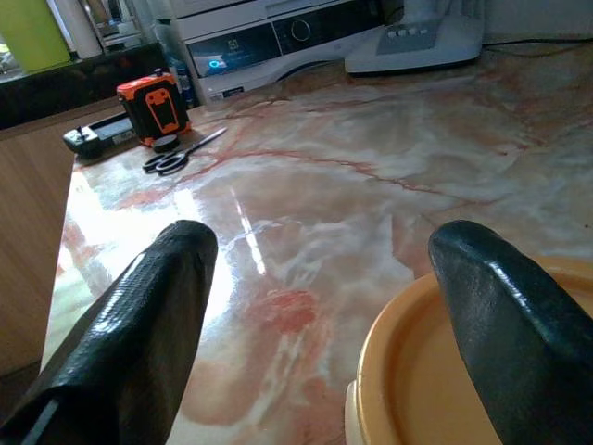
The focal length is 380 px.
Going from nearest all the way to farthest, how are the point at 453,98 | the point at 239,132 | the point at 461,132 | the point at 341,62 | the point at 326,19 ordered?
the point at 461,132
the point at 453,98
the point at 239,132
the point at 341,62
the point at 326,19

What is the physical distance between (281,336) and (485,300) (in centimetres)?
17.2

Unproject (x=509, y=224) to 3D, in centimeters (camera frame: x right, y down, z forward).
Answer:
(15.4, 0.3, 26.9)

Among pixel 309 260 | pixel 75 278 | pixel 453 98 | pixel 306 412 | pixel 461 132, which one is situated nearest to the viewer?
pixel 306 412

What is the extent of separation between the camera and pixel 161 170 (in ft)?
1.596

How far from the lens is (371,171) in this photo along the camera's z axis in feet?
1.241

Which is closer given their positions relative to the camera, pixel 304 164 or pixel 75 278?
pixel 75 278

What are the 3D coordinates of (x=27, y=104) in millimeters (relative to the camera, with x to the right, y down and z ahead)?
(-642, -279, 887)

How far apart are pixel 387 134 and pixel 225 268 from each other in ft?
0.852

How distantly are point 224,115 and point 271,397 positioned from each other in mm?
541

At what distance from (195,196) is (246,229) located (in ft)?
0.353

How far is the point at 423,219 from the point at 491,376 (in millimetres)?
233

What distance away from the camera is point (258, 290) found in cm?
26.8

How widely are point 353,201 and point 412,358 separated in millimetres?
203

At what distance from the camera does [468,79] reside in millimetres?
548

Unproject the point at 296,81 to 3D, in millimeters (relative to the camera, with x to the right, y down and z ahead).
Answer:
(-2, -274, 730)

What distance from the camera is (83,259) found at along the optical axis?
1.148ft

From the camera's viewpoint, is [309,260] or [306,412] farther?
[309,260]

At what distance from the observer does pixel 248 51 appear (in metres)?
0.864

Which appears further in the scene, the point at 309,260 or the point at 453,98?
the point at 453,98

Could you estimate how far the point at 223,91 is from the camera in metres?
0.887

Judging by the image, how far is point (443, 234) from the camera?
9.8 centimetres

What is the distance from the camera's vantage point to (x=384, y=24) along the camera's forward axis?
930mm
